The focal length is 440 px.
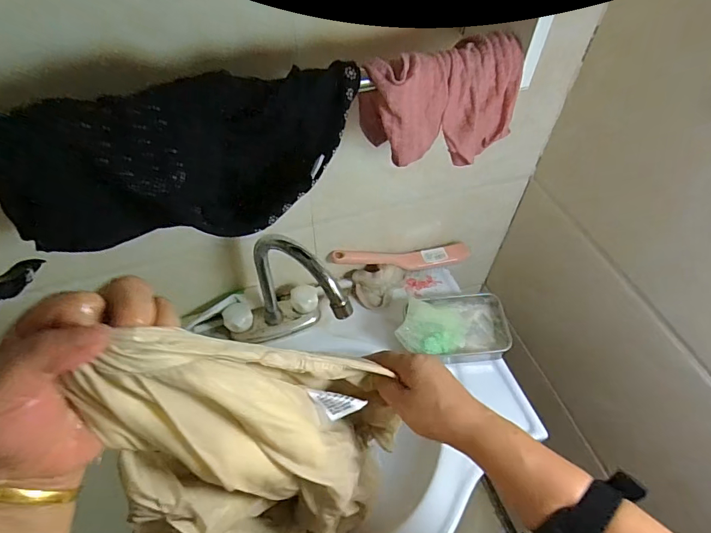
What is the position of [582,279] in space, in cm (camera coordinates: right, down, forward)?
(34.5, 2.0, 65.7)

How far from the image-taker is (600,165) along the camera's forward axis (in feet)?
1.778

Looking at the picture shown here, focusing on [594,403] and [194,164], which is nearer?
[194,164]

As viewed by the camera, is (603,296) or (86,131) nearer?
(86,131)

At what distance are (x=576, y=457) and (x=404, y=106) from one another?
2.272 feet

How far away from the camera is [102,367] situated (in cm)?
21.0

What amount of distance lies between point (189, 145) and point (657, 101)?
457 millimetres

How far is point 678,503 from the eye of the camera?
22.70 inches

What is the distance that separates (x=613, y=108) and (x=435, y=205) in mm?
257

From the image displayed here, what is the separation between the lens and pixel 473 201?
679 millimetres

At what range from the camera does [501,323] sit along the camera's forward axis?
0.647 meters

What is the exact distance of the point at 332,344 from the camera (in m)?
0.660

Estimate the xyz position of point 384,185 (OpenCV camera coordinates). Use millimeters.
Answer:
(39, -111, 593)

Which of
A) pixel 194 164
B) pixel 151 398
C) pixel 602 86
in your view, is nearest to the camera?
pixel 151 398

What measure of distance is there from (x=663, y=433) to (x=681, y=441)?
0.026 m

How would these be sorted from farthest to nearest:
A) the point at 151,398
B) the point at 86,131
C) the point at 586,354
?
the point at 586,354
the point at 86,131
the point at 151,398

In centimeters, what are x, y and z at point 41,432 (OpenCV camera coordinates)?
(-14.8, 7.9, 21.0)

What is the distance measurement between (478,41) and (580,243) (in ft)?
1.238

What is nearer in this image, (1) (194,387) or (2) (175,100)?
(1) (194,387)

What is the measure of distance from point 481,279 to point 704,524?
492 millimetres

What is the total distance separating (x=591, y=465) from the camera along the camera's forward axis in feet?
2.363

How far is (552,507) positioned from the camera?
0.298 m

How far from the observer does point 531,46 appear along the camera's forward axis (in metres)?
0.357
